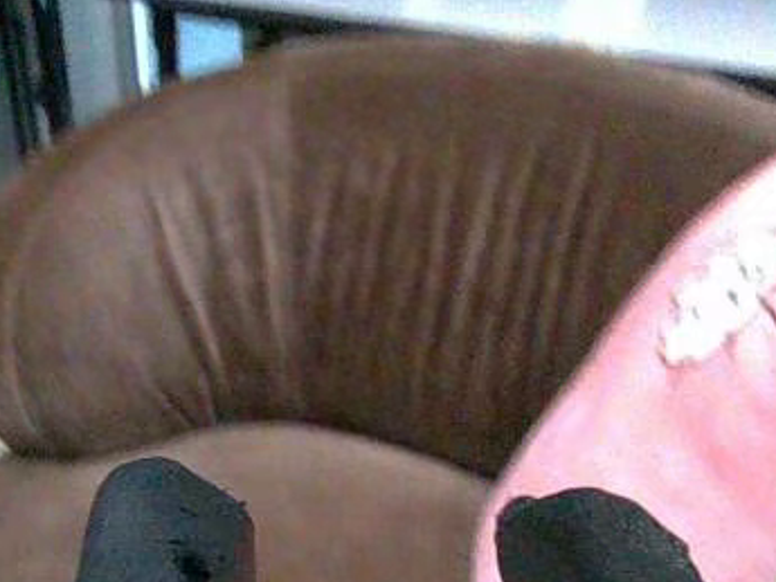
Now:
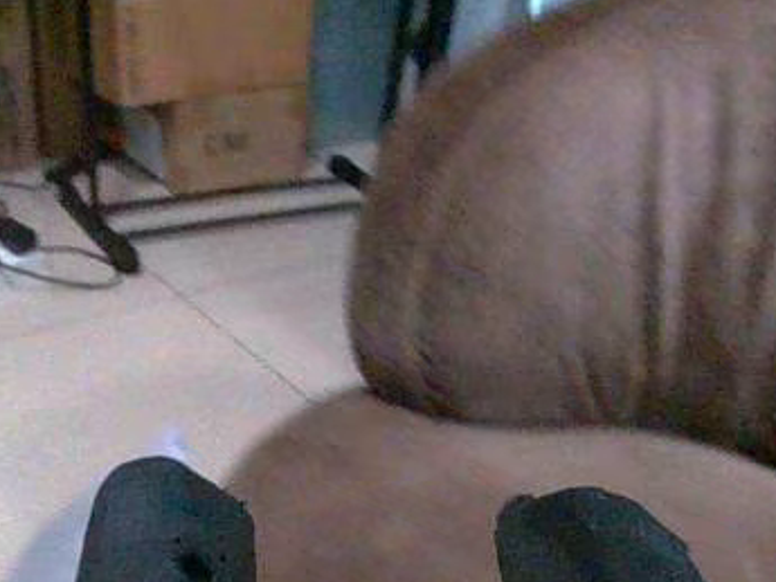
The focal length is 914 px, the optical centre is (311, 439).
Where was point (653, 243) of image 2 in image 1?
[181, 298]
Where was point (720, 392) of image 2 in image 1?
[265, 387]
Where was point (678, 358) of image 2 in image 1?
[227, 372]
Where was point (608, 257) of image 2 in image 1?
[151, 315]
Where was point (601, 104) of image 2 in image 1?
[110, 211]
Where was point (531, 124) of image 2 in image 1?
[62, 238]
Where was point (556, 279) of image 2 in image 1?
[118, 341]
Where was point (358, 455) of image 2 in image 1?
[4, 509]
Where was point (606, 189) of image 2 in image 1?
[132, 270]
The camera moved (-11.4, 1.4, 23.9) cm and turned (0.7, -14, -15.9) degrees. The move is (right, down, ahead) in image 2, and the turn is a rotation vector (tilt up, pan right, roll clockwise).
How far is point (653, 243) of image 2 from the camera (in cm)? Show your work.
Same point in image 1: (181, 298)
Lens distortion: small
Without the rotation = (181, 298) rotated by (-0.7, 14, 15.9) degrees = (445, 310)
Disparity in x = 445 - 653 = -208 px
Pixels from centre = 445 - 311 = 134 px
Depth = (focal length × move right - pixels from centre × move ahead) / disparity = (914 × (-11.4) - 134 × 23.9) / (-208) = (-10419.6 - 3202.6) / (-208) = -13622.2 / (-208) = 65.5 cm
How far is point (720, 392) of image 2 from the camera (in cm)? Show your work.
Same point in image 1: (265, 387)
Lens distortion: small
Without the rotation = (265, 387) rotated by (-0.7, 14, 15.9) degrees = (503, 418)
Disparity in x = 503 - 720 = -217 px
Pixels from centre = 503 - 311 = 192 px
Depth = (focal length × move right - pixels from centre × move ahead) / disparity = (914 × (-11.4) - 192 × 23.9) / (-217) = (-10419.6 - 4588.8) / (-217) = -15008.4 / (-217) = 69.2 cm
